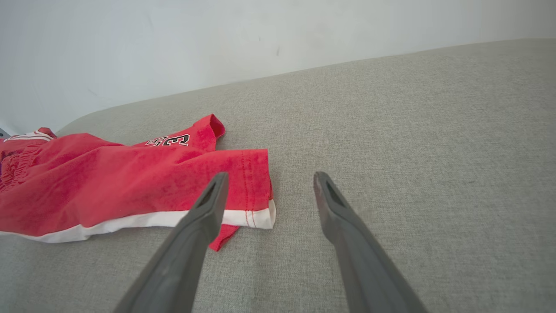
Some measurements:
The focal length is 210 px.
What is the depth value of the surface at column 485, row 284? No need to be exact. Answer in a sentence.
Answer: The range from the camera to the surface at column 485, row 284 is 4 in.
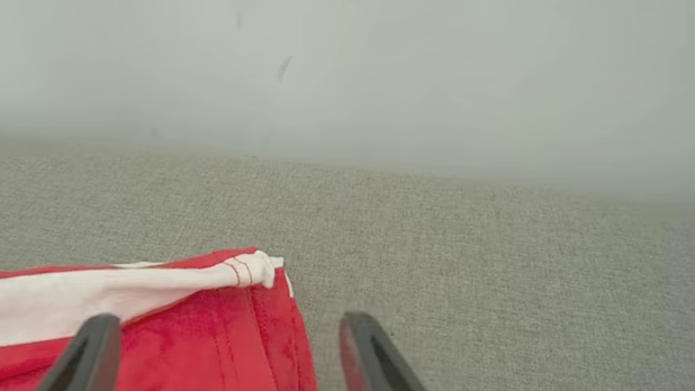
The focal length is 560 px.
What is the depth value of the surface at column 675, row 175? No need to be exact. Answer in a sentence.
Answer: The range from the camera to the surface at column 675, row 175 is 18 in.
